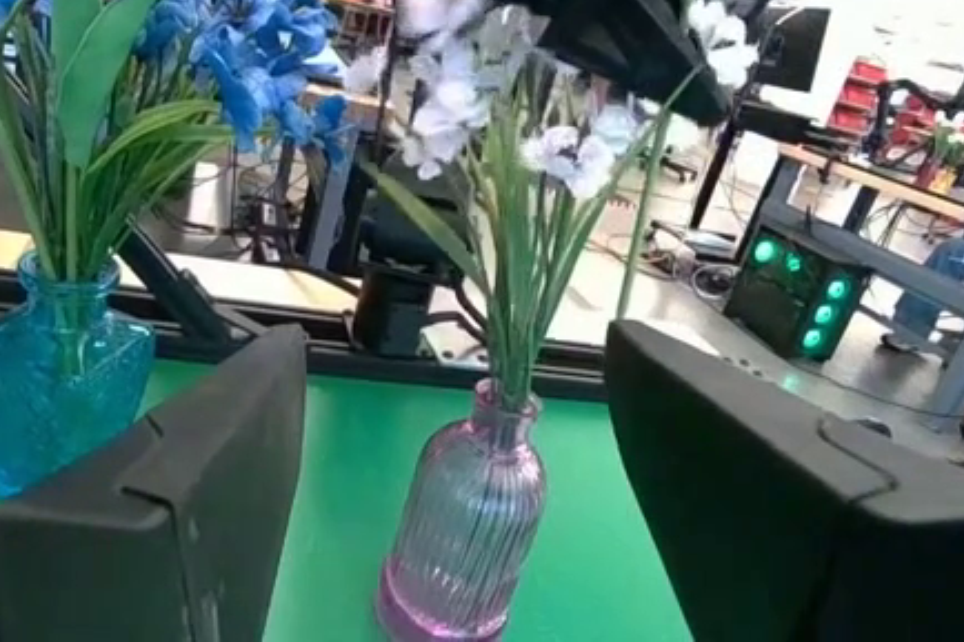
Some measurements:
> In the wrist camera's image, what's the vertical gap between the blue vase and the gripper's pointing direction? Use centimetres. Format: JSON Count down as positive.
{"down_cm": 12.2}
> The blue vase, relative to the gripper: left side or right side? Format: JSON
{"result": "left"}
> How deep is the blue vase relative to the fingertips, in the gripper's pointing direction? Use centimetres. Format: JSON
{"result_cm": 18.5}
